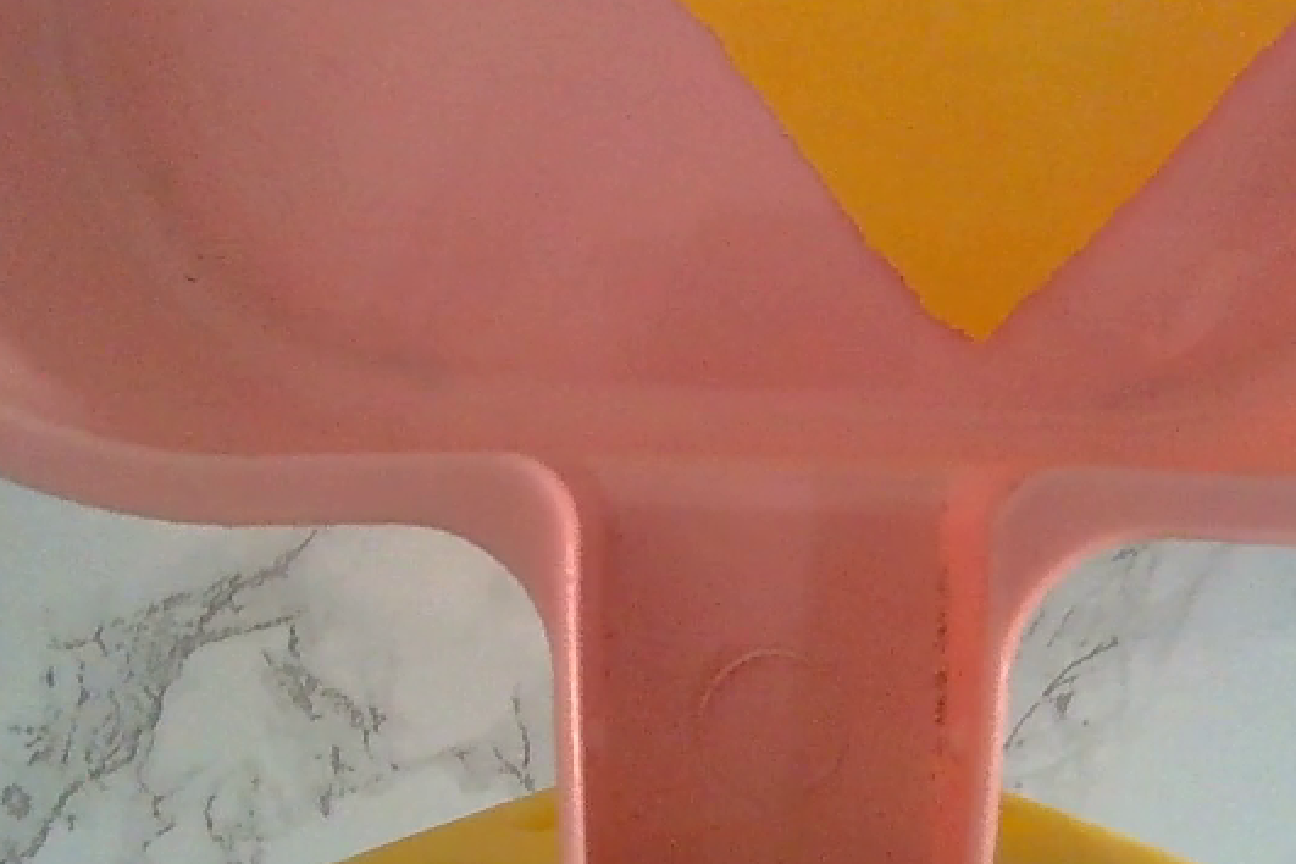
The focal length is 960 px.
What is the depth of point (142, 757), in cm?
13.7
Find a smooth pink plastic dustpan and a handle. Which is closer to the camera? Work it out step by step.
Smooth pink plastic dustpan: at (440, 235), depth ≈ 8.9 cm
Handle: at (782, 665), depth ≈ 5.8 cm
Compare the depths: 5.8 < 8.9
Closer to the camera: handle
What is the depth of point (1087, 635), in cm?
13.9
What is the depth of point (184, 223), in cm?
8.4
